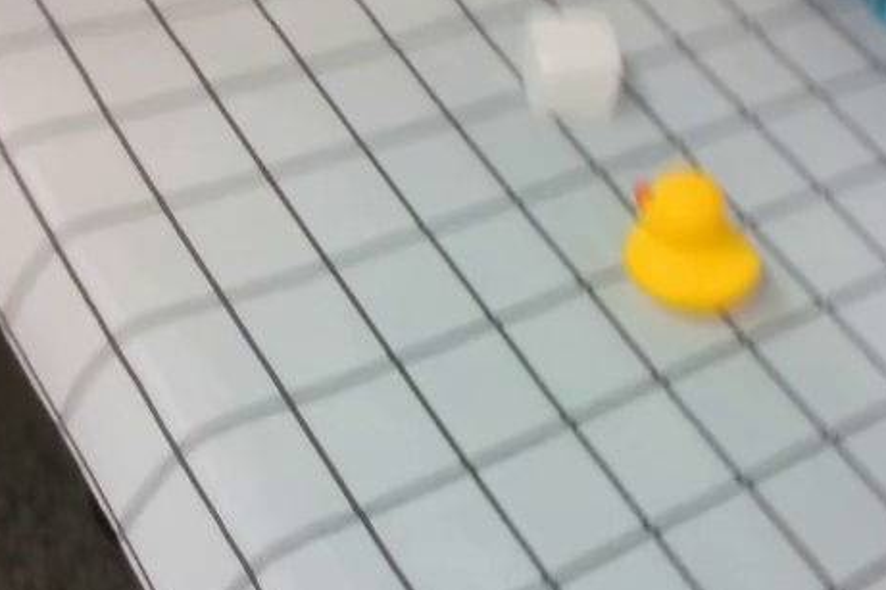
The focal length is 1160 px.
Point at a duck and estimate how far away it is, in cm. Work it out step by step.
Position in the image: (690, 246)
Edge pixels: (649, 189), (723, 312)
Span in the image = sqrt((723 - 649)^2 + (312 - 189)^2) = 144 px
True span: about 5.1 cm
Distance from the camera = focal length * true span / span in the image = 1160 * 5.1 / 144 = 41.1 cm
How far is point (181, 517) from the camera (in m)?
0.35
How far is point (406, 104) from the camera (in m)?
0.46
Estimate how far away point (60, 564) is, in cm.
119.6
